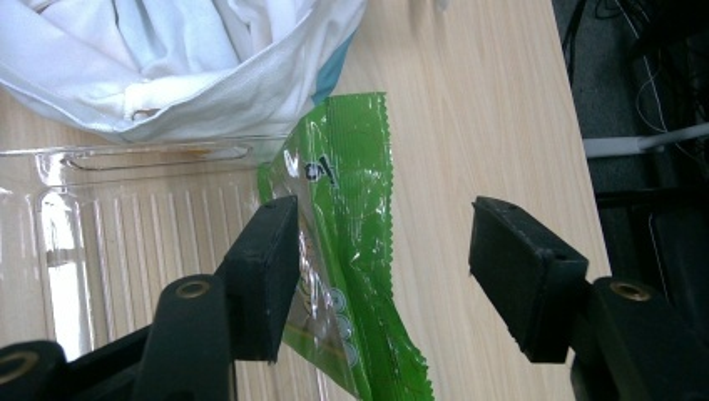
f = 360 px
Prompt: How far away does the point at x=423, y=269 sit from the point where this was shot? (Unit: mm) Just the number.
Response: 298

Prompt: I'm wondering how far the point at x=507, y=152 is from the point at x=601, y=111. (Unit: mm) Just the number.
Response: 1258

Prompt: Range to the point at x=601, y=111? (Unit: mm) Just the number.
Response: 1313

